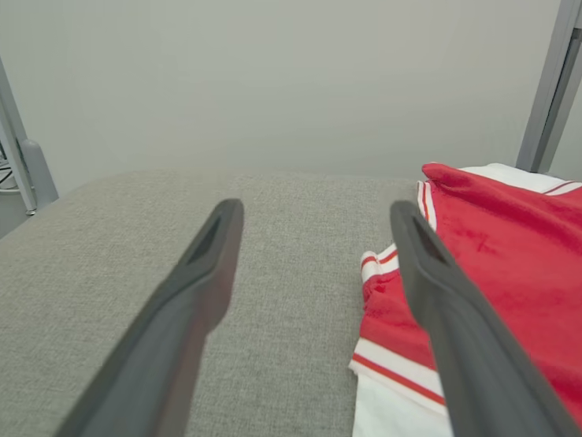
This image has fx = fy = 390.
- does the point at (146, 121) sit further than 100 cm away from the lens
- No.
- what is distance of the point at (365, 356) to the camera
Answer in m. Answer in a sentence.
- From the lens, the point at (365, 356) is about 0.203 m away.
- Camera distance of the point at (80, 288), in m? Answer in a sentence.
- From where the picture was taken, the point at (80, 288) is about 0.279 m away.
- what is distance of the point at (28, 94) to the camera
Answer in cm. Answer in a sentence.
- The depth of the point at (28, 94) is 77.0 cm.
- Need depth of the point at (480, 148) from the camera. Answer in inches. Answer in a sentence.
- The point at (480, 148) has a depth from the camera of 25.1 in.
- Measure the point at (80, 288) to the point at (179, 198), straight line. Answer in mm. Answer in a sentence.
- Measured in 3D, the distance from the point at (80, 288) to the point at (179, 198) is 129 mm.
